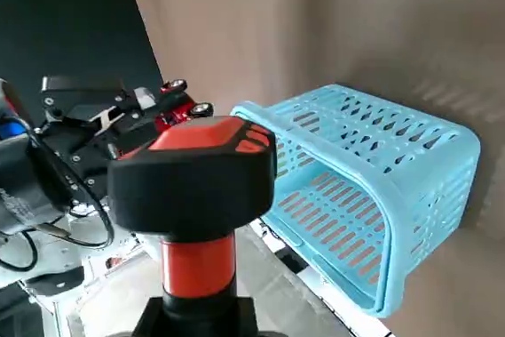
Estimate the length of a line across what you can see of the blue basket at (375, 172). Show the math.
True size: about 30.8 cm
Edge pixels: (261, 106), (443, 240)
Apparent size = sqrt((443 - 261)^2 + (240 - 106)^2) = 226 px
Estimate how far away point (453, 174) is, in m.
0.38
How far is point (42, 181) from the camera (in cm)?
24.8
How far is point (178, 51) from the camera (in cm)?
120.3
